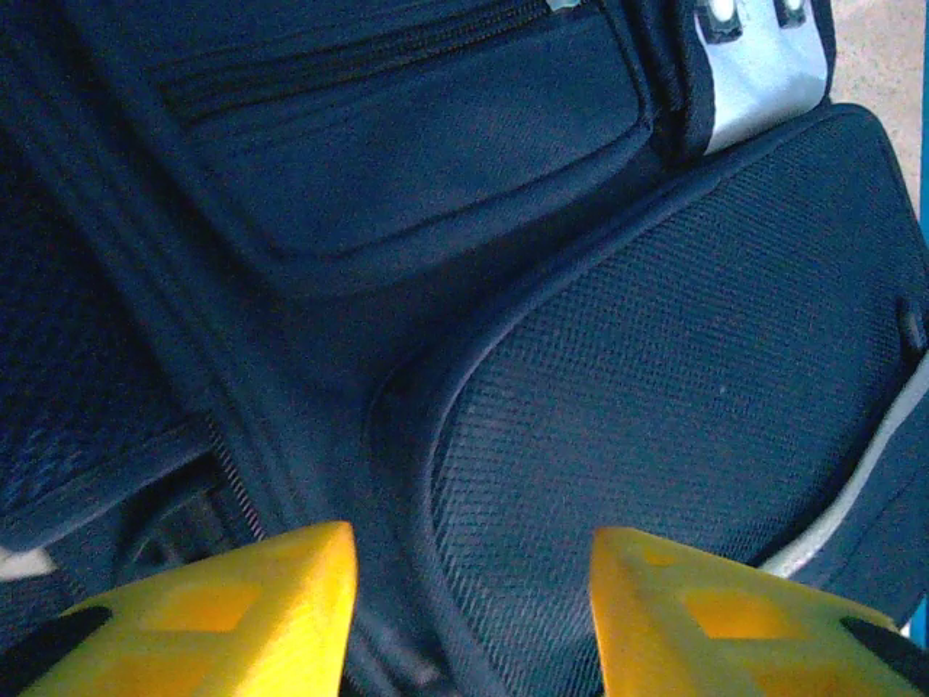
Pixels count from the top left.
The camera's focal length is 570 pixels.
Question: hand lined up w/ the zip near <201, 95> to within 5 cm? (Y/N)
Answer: N

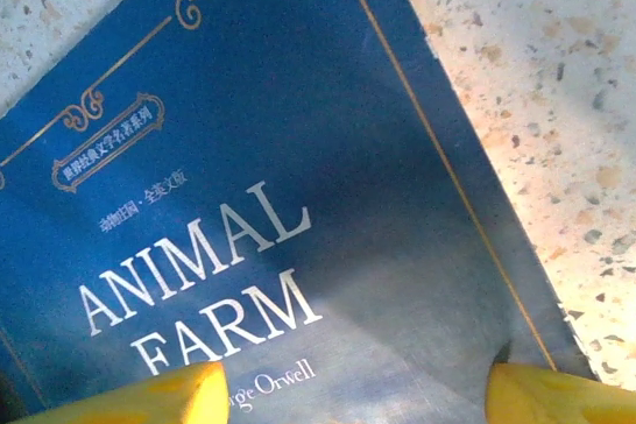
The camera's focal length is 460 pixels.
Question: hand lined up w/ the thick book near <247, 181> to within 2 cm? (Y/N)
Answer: N

